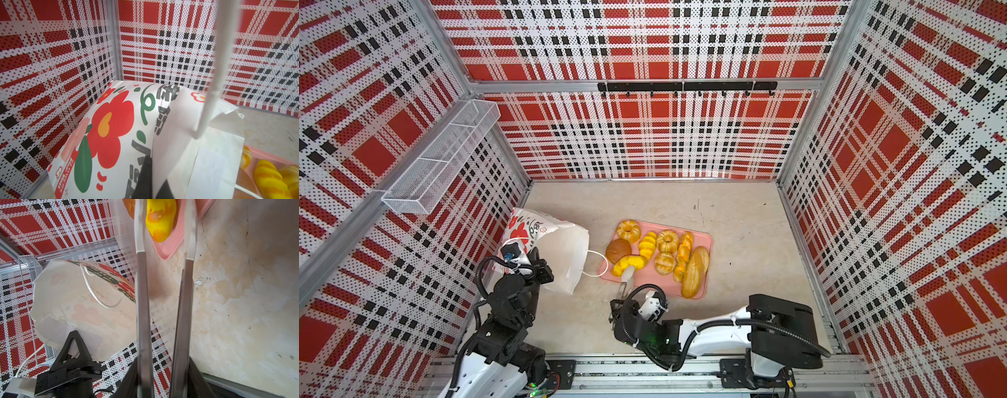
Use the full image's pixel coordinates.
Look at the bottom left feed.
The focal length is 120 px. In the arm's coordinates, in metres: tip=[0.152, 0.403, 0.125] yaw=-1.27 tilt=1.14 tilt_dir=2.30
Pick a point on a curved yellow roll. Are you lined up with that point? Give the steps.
Curved yellow roll: at (160, 211)
Spot straight below the gripper: (254, 307)
Gap right in the image ≈ -0.134 m
Gap up in the image ≈ 0.053 m
Image right, in the arm's axes = (cos(yaw), sin(yaw)) = (cos(-1.27), sin(-1.27)) = (0.296, -0.955)
Image up, in the arm's axes = (-sin(yaw), cos(yaw)) = (0.955, 0.296)
Move = gap right × image right + gap up × image up = -0.134 × (0.296, -0.955) + 0.053 × (0.955, 0.296) = (0.011, 0.144) m
Goal = tip + move = (0.152, 0.403) + (0.011, 0.144) = (0.163, 0.547) m
Length of the move = √(0.011² + 0.144²) = 0.144 m
Lined up (within 0.02 m)? 0.144 ≥ 0.02, so no
